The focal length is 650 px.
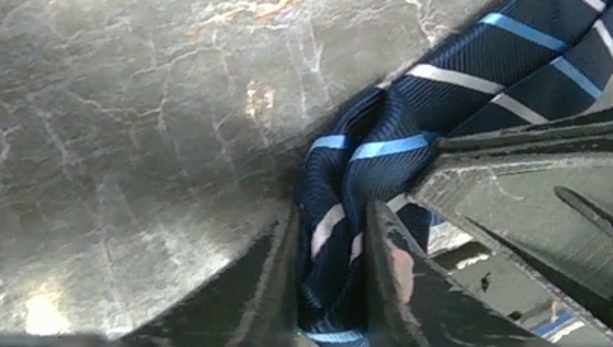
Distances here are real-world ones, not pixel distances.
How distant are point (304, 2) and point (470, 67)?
61mm

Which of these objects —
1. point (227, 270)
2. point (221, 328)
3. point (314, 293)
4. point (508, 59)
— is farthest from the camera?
point (508, 59)

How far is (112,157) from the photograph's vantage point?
125mm

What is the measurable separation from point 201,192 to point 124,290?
2.6 centimetres

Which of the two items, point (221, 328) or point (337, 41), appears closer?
point (221, 328)

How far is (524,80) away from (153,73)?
0.382 feet

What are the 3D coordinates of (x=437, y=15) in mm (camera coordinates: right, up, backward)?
(34, 41, -164)

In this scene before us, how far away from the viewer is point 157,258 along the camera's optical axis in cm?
14.3

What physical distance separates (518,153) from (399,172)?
3.1 centimetres

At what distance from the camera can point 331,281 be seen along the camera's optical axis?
0.498ft

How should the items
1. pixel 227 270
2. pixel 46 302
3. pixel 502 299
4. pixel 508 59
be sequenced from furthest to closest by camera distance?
pixel 502 299, pixel 508 59, pixel 46 302, pixel 227 270

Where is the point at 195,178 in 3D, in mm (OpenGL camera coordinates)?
(-23, -1, -139)

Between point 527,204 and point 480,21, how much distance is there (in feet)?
0.167

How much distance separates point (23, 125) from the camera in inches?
4.39

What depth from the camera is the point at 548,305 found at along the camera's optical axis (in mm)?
267

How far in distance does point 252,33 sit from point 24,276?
63mm

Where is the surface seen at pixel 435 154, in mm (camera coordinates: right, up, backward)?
(33, 5, -166)

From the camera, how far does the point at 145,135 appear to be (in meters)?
0.127

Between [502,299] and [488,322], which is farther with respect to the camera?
[502,299]

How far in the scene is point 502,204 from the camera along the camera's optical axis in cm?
16.5

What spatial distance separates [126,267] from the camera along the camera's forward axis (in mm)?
138

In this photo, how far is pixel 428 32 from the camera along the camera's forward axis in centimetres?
16.4

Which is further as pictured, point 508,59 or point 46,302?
point 508,59
